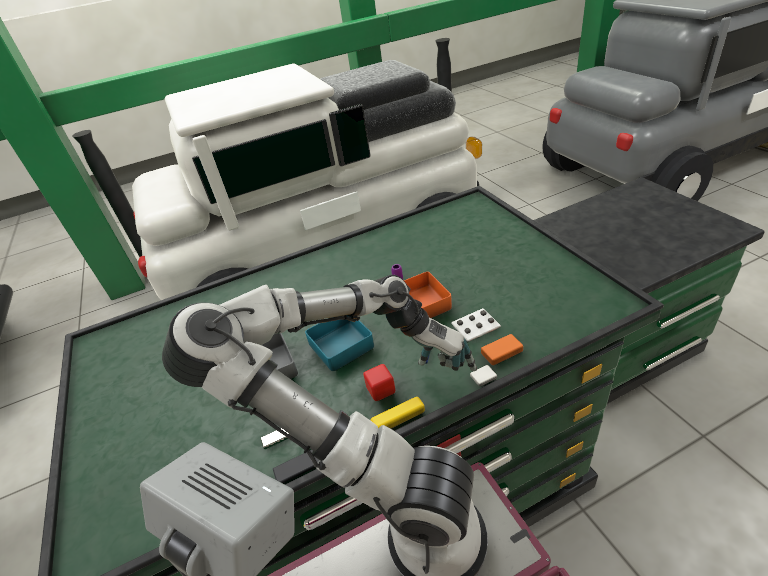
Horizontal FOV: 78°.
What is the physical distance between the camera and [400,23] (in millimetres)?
2990

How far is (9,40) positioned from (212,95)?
0.97 metres

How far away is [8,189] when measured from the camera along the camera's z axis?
4.03 meters

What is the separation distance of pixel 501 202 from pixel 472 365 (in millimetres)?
789

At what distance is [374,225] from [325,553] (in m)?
1.04

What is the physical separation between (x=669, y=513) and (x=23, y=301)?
3832 millimetres

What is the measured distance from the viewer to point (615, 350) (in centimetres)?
121.3

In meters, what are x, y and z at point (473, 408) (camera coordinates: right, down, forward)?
(0.198, 0.266, 1.047)

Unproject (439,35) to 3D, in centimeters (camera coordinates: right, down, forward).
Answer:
(57.7, -262.7, 493.1)

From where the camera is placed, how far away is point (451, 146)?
8.870 ft

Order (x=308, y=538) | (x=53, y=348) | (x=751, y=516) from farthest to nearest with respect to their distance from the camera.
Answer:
1. (x=53, y=348)
2. (x=751, y=516)
3. (x=308, y=538)

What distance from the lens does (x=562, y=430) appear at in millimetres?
1334

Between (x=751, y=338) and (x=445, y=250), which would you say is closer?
(x=445, y=250)

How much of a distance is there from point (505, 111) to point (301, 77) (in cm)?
288.7

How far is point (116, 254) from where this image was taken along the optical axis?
115.30 inches

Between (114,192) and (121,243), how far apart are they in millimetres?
326

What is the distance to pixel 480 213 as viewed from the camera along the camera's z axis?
163.5cm

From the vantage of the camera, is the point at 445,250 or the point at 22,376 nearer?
the point at 445,250

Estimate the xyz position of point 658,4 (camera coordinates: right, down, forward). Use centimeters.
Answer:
(156.7, -161.8, 270.5)

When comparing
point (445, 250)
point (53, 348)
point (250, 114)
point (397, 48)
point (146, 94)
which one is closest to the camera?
point (445, 250)

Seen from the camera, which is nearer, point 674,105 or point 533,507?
point 533,507

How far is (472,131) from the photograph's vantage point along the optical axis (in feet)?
14.63

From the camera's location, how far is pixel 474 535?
792 millimetres
